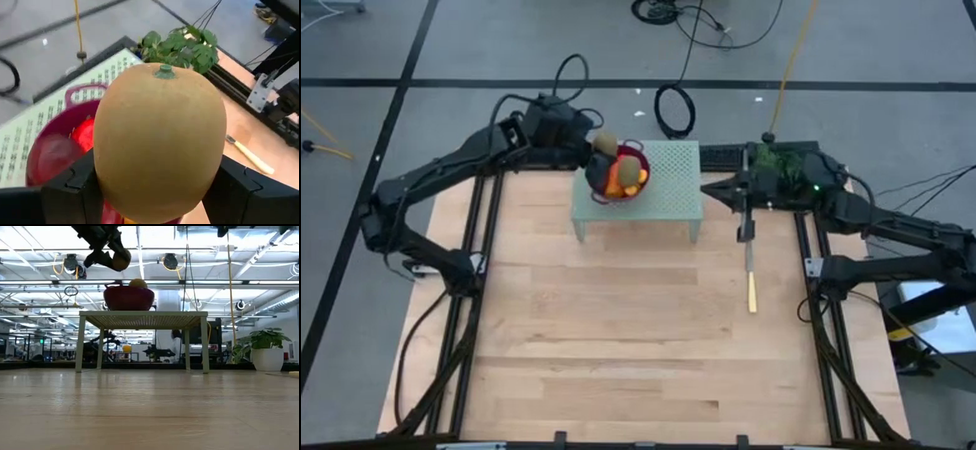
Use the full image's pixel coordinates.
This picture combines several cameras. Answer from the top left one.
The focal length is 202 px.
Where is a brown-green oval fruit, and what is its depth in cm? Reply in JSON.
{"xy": [160, 124], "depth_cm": 6.3}
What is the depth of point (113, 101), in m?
0.07
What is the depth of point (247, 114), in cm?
60.0
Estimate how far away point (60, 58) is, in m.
1.61
